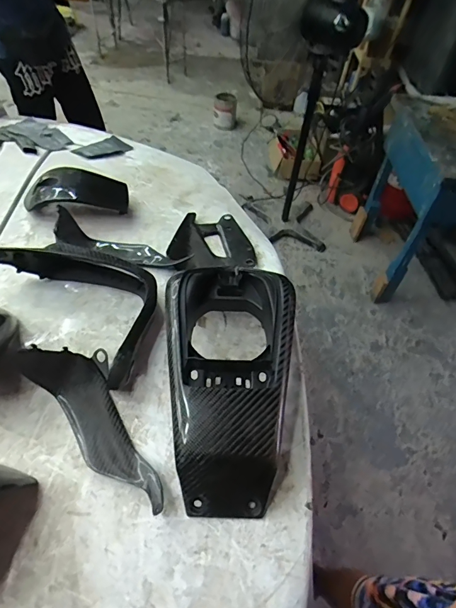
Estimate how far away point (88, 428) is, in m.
0.432
